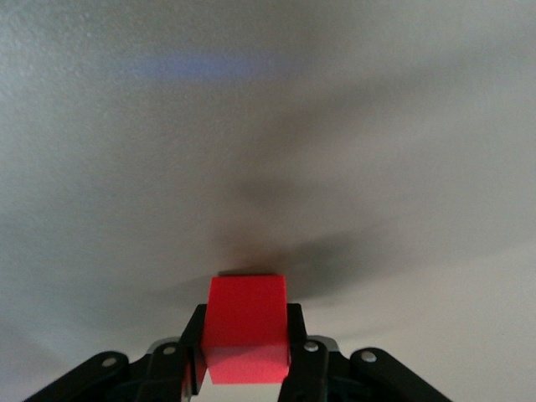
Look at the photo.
Teleop here, how wide is the red cube so I can set the jaws?
A) 21 mm B) 35 mm

B)

Give the depth of the red cube relative to the camera.
A) 210 mm B) 332 mm C) 133 mm D) 84 mm

C)

